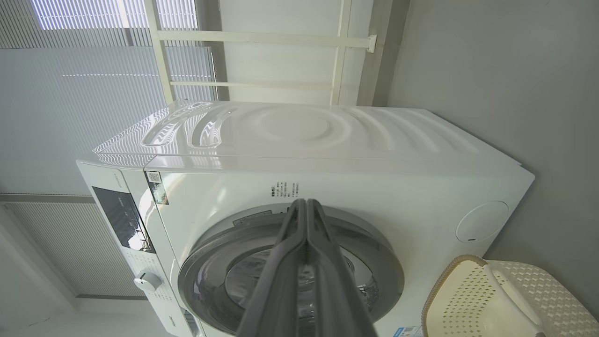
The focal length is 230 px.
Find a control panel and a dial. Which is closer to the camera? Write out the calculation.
Control panel: pixel (122, 217), depth ≈ 39.5 cm
Dial: pixel (147, 282), depth ≈ 45.6 cm
Compare the depths: 39.5 < 45.6
Answer: control panel
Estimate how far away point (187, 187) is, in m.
0.363
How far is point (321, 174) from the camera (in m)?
0.347
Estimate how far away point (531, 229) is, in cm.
41.4
